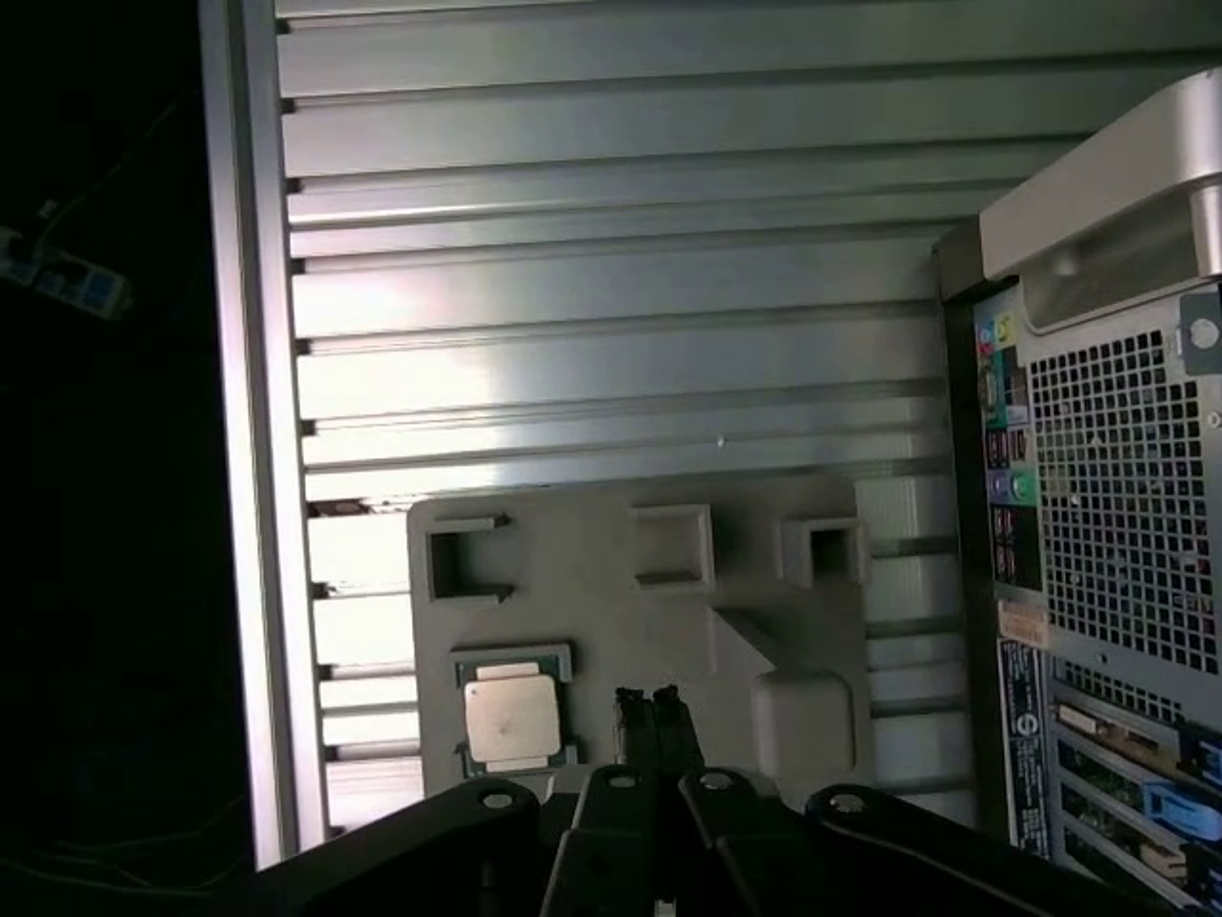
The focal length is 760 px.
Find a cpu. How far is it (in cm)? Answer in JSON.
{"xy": [512, 723], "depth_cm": 34.7}
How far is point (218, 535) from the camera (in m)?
1.195
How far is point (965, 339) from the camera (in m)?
0.356
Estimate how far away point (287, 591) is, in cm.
36.6
